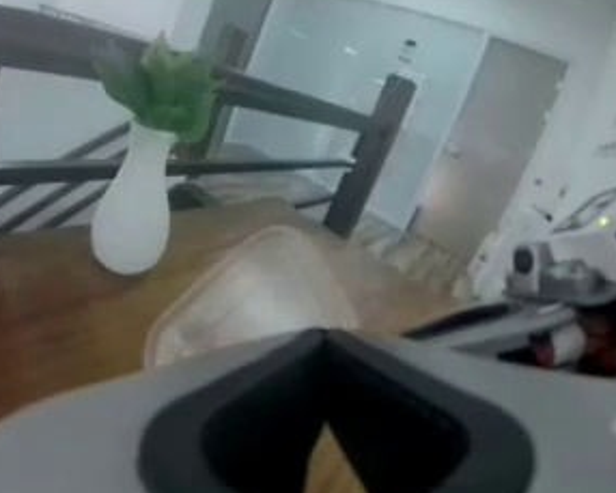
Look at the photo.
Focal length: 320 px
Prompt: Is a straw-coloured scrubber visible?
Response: No

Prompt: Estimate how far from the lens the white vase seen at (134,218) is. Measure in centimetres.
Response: About 38 centimeters

